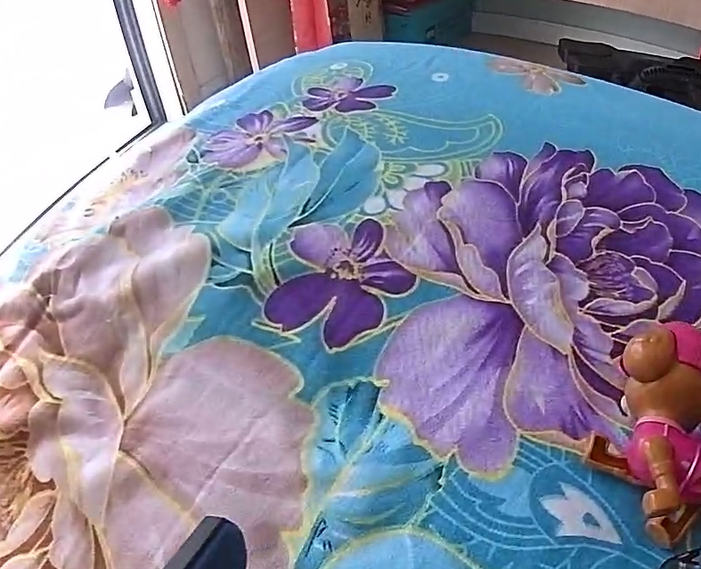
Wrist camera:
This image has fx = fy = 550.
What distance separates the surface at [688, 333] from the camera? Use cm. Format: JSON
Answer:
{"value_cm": 16.2}
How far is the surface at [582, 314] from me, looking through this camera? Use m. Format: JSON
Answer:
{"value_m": 0.216}
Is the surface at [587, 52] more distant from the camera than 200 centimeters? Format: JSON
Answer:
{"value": false}
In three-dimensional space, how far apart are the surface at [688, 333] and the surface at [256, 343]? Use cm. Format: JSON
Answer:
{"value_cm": 17.1}
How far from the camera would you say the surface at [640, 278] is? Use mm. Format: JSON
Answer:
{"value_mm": 228}
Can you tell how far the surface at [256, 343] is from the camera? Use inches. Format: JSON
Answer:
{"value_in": 9.1}
